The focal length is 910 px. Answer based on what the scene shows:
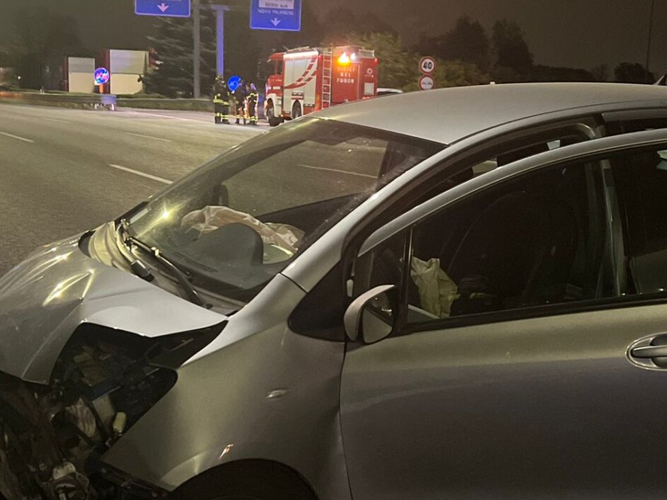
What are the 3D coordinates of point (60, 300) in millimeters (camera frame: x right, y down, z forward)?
(-953, 178, 3183)

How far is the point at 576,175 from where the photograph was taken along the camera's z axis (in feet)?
10.3

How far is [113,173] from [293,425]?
12133 mm

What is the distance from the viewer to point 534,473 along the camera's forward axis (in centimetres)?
277

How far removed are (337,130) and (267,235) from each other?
1.68 feet

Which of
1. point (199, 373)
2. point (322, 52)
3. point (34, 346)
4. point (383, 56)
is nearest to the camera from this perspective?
point (199, 373)

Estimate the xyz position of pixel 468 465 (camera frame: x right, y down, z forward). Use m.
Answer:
(0.41, 0.65, 2.72)

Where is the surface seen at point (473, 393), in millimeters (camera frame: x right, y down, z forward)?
(417, 427, 2689)

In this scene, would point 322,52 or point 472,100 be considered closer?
point 472,100

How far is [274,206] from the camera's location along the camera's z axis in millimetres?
10470

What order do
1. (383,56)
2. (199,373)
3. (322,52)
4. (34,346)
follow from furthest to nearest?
(383,56), (322,52), (34,346), (199,373)

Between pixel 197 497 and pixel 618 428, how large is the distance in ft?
4.22

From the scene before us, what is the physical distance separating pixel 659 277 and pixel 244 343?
1379mm

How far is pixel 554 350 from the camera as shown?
2.75 meters

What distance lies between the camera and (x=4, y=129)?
25.1 metres

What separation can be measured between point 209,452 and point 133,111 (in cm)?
5211

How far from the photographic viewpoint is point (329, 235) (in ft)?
9.23

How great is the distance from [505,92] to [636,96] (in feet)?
1.60

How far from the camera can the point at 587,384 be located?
274 cm

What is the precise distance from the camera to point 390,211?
285cm

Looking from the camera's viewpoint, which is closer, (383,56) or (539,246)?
(539,246)

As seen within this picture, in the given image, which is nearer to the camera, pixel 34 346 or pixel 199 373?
pixel 199 373

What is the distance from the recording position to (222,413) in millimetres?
2488
